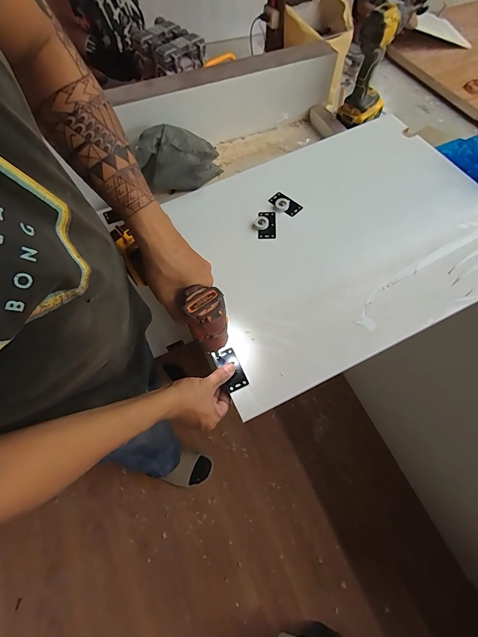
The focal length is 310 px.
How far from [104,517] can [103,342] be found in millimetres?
1020

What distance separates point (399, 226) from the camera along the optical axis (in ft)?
2.193

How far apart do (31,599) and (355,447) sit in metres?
1.180

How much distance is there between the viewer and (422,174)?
2.348 ft

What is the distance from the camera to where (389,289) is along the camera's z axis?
23.53 inches

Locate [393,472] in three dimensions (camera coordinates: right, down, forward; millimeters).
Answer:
(549, 546, 1119)

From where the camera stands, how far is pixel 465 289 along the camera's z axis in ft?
1.901

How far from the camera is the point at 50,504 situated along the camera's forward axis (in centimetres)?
110.6

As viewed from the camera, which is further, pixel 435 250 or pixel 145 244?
pixel 435 250

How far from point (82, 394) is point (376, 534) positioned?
1066 millimetres

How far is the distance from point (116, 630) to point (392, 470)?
101.5 cm

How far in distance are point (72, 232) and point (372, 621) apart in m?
1.305

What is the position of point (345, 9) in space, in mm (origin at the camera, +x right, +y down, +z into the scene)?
(579, -1682, 1712)

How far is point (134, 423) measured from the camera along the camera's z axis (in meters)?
0.415

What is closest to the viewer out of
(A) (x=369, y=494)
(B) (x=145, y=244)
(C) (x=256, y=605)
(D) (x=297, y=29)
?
(B) (x=145, y=244)

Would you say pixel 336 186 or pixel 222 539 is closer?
pixel 336 186

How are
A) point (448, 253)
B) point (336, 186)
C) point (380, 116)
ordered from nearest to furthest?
1. point (448, 253)
2. point (336, 186)
3. point (380, 116)

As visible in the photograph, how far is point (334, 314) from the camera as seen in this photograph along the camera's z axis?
0.581 metres

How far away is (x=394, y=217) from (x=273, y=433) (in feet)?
2.878

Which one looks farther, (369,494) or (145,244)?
(369,494)

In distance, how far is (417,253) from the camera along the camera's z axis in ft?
2.057

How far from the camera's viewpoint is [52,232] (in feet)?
0.913

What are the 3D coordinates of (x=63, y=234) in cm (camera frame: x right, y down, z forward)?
(-16.3, -7.8, 29.3)
